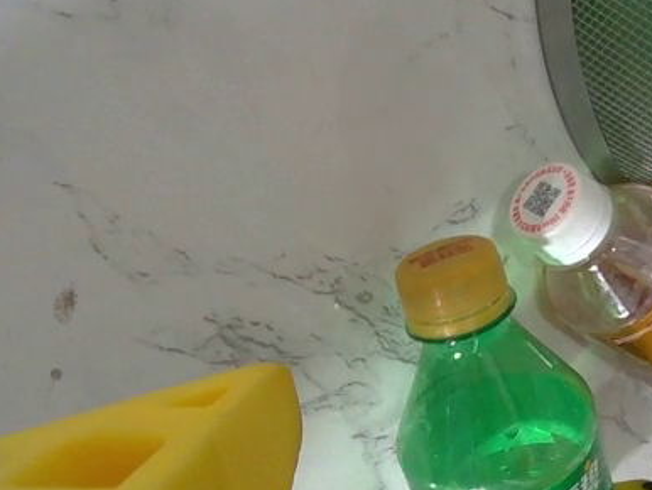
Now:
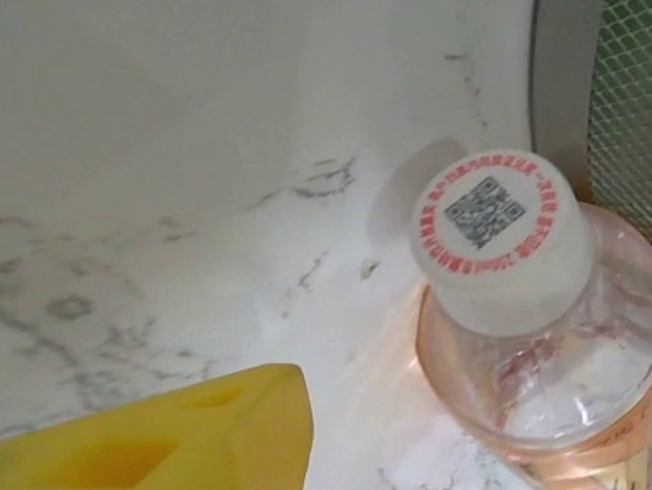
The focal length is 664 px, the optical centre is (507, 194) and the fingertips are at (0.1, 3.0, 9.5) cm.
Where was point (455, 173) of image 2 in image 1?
[524, 186]
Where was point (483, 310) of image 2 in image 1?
[556, 249]
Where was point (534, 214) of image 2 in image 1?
[565, 190]
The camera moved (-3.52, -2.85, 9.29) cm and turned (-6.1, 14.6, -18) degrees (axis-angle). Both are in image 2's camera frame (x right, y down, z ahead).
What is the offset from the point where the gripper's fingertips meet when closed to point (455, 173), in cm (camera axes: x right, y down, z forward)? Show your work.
Same point in image 1: (524, 186)
Lens distortion: small
With the camera's turn undone = (524, 186) rotated by (6.1, -14.6, 18) degrees = (367, 93)
Disparity in x = 367 − 455 = -88 px
Pixels from centre = 367 − 507 = -140 px
Depth = (focal length × move right − pixels from centre × move ahead) / disparity = (664 × (-3.52) − (-140) × 9.29) / (-88) = (-2337.28 − (-1300.6)) / (-88) = -1036.68 / (-88) = 11.8 cm
Right of the camera = (x − centre x) × depth / focal length = (455 − 507) × 11.8 / 664 = -0.9 cm
Down from the camera = (y − centre y) × depth / focal length = (173 − 194) × 11.8 / 664 = -0.4 cm
From the fingertips = (right, down, depth) − fingertips = (-0.9, -0.4, 11.8) − (0.1, 3.0, 9.5) = (-1.0, -3.4, 2.3) cm
Is that point where the fingertips would close? no
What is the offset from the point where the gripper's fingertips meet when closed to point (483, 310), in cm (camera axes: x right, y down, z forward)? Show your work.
Same point in image 1: (556, 249)
Lens distortion: small
With the camera's turn undone = (556, 249) rotated by (6.1, -14.6, 18) degrees = (380, 165)
Disparity in y = 165 − 310 = -145 px
Pixels from centre = 165 − 194 = -29 px
Depth = (focal length × move down − pixels from centre × move ahead) / disparity = (664 × (-2.85) − (-29) × 9.29) / (-145) = (-1892.4 − (-269.41)) / (-145) = -1622.99 / (-145) = 11.2 cm
Right of the camera = (x − centre x) × depth / focal length = (483 − 507) × 11.2 / 664 = -0.4 cm
Down from the camera = (y − centre y) × depth / focal length = (310 − 194) × 11.2 / 664 = 2.0 cm
From the fingertips = (right, down, depth) − fingertips = (-0.4, 2.0, 11.2) − (0.1, 3.0, 9.5) = (-0.5, -1.0, 1.7) cm
Is that point where the fingertips would close? no
